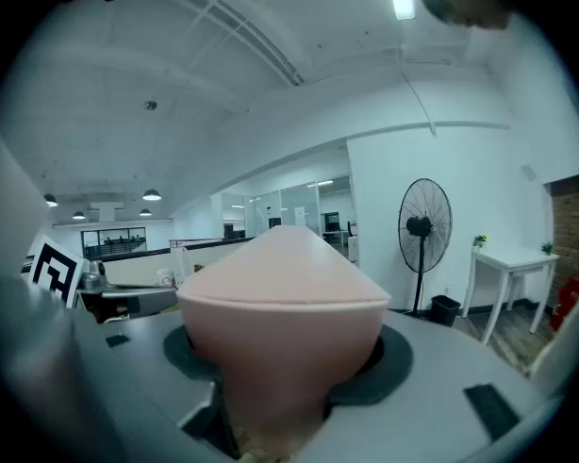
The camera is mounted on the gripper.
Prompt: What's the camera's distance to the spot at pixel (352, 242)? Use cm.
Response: roughly 249.3 centimetres

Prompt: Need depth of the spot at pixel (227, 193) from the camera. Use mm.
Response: roughly 4194 millimetres

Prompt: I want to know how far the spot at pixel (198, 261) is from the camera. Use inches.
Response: roughly 44.5 inches

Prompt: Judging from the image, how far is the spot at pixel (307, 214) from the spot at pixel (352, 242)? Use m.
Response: roughly 1.676 metres

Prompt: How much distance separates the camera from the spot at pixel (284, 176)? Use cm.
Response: roughly 417.0 centimetres

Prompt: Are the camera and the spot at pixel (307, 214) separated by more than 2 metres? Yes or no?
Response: yes

